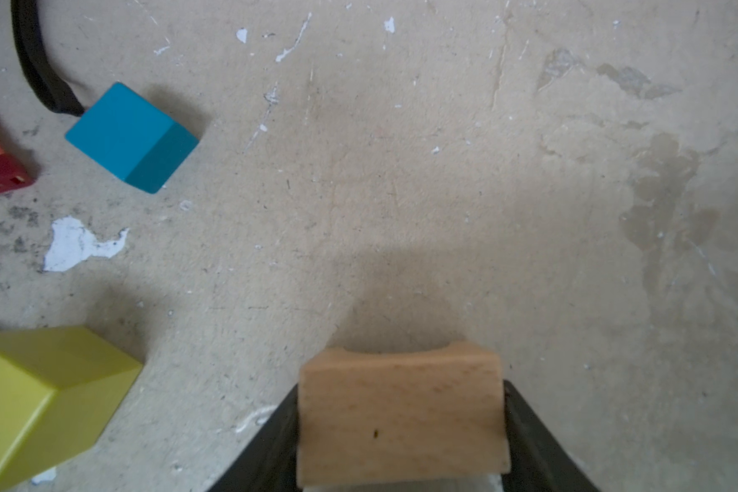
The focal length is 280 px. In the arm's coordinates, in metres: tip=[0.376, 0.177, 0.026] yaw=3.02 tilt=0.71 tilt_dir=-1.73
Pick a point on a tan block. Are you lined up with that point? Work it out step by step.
Tan block: at (402, 420)
Spot straight below the gripper: (395, 401)
Offset right in the image ≈ 0.001 m
Offset up in the image ≈ -0.001 m
Image right, in the arm's axes = (cos(yaw), sin(yaw)) = (cos(3.02), sin(3.02)) = (-0.993, 0.121)
Image up, in the arm's axes = (-sin(yaw), cos(yaw)) = (-0.121, -0.993)
Move = offset right · image right + offset up · image up = 0.001 · (-0.993, 0.121) + (-0.001) · (-0.121, -0.993) = (-0.001, 0.001) m
Target = tip + move = (0.376, 0.177) + (-0.001, 0.001) = (0.375, 0.178) m
Distance to move = √((-0.001)² + 0.001²) = 0.001 m
Lined up (within 0.02 m)? 0.001 < 0.02, so yes
